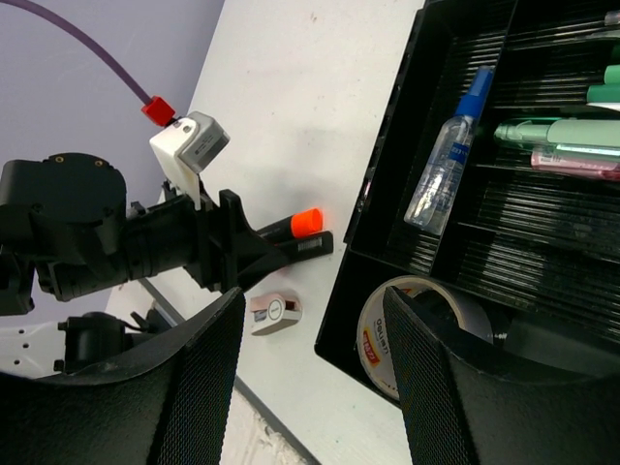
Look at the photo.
Q1. To list the orange highlighter at column 302, row 225 after the blue-capped bottle at column 431, row 202 when naming things across the image from one edge to the other, which edge, right or left, do you begin at?
A1. right

Q2. To crop away whatever lies beyond the blue-capped bottle at column 431, row 202, on the side opposite the pink highlighter at column 543, row 160, which edge of the image would you trim, left or right?
A2. left

Q3. From the camera's view, the space between the pink highlighter at column 543, row 160 and the orange highlighter at column 302, row 225 lies on which side of the pink highlighter at column 543, row 160, right or left?
A3. left

